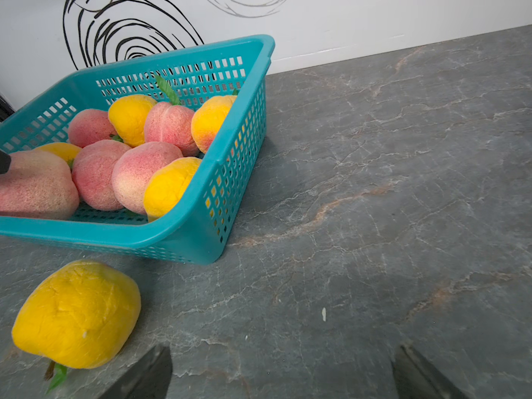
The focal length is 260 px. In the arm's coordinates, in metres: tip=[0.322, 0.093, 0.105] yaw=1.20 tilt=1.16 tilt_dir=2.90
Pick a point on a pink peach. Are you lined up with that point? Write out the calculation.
Pink peach: at (94, 163)
Spot straight below the gripper: (331, 365)
Offset right in the image: about -0.239 m
Offset up in the image: about 0.174 m
Image right, in the arm's axes = (cos(yaw), sin(yaw)) = (cos(1.20), sin(1.20)) = (0.362, 0.932)
Image up, in the arm's axes = (-sin(yaw), cos(yaw)) = (-0.932, 0.362)
Move = offset right * image right + offset up * image up = -0.239 * (0.362, 0.932) + 0.174 * (-0.932, 0.362) = (-0.249, -0.160) m
New position = tip + move = (0.322, 0.093) + (-0.249, -0.160) = (0.073, -0.067) m
Distance to move = sqrt((-0.249)^2 + (-0.160)^2) = 0.296 m
Lined up (within 0.02 m)? 0.296 >= 0.02, so no
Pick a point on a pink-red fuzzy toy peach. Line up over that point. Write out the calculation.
Pink-red fuzzy toy peach: at (134, 170)
Spot straight below the gripper: (331, 365)
Offset right in the image: about -0.170 m
Offset up in the image: about 0.146 m
Image right, in the arm's axes = (cos(yaw), sin(yaw)) = (cos(1.20), sin(1.20)) = (0.362, 0.932)
Image up, in the arm's axes = (-sin(yaw), cos(yaw)) = (-0.932, 0.362)
Move = offset right * image right + offset up * image up = -0.170 * (0.362, 0.932) + 0.146 * (-0.932, 0.362) = (-0.198, -0.106) m
New position = tip + move = (0.322, 0.093) + (-0.198, -0.106) = (0.124, -0.013) m
Distance to move = sqrt((-0.198)^2 + (-0.106)^2) = 0.225 m
Lined up before the move (within 0.02 m)? 0.225 >= 0.02, so no
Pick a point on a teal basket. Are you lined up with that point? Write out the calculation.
Teal basket: at (205, 72)
Spot straight below the gripper: (331, 365)
Offset right in the image: about -0.127 m
Offset up in the image: about 0.299 m
Image right, in the arm's axes = (cos(yaw), sin(yaw)) = (cos(1.20), sin(1.20)) = (0.362, 0.932)
Image up, in the arm's axes = (-sin(yaw), cos(yaw)) = (-0.932, 0.362)
Move = offset right * image right + offset up * image up = -0.127 * (0.362, 0.932) + 0.299 * (-0.932, 0.362) = (-0.325, -0.010) m
New position = tip + move = (0.322, 0.093) + (-0.325, -0.010) = (-0.003, 0.083) m
Distance to move = sqrt((-0.325)^2 + (-0.010)^2) = 0.325 m
Lined up (within 0.02 m)? 0.325 >= 0.02, so no
